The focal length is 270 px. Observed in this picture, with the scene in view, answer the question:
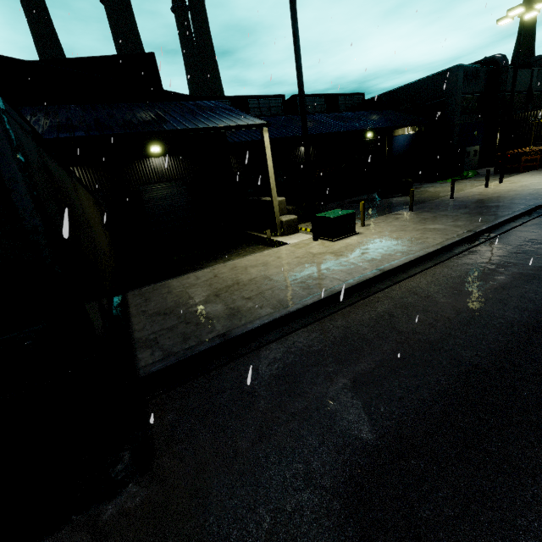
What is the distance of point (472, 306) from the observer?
6090 mm

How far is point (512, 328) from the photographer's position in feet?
17.2

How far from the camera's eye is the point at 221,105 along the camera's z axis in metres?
16.1

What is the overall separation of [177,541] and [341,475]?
6.32 ft

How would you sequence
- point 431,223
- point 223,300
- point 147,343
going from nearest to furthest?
point 147,343, point 223,300, point 431,223

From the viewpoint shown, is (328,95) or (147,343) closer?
(147,343)

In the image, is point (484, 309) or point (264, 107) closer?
point (484, 309)

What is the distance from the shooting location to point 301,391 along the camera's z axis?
4547 mm

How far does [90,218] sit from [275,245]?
31.1ft

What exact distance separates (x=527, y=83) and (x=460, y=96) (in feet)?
47.9

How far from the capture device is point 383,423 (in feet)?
12.5

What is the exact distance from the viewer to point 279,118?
1004 inches

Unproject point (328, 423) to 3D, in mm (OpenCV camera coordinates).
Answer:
(828, 2202, 3926)

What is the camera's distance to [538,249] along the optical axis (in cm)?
845

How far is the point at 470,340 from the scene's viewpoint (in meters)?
5.08

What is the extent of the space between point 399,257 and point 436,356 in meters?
4.68

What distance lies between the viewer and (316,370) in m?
4.96

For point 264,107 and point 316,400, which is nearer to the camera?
point 316,400

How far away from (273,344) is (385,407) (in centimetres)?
254

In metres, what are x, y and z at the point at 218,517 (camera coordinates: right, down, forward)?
(-0.58, 2.76, 3.04)

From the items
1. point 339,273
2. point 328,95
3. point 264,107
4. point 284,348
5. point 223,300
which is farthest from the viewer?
point 328,95

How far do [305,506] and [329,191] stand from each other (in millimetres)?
23664

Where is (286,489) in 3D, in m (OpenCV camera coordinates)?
(0.18, 2.58, 3.19)
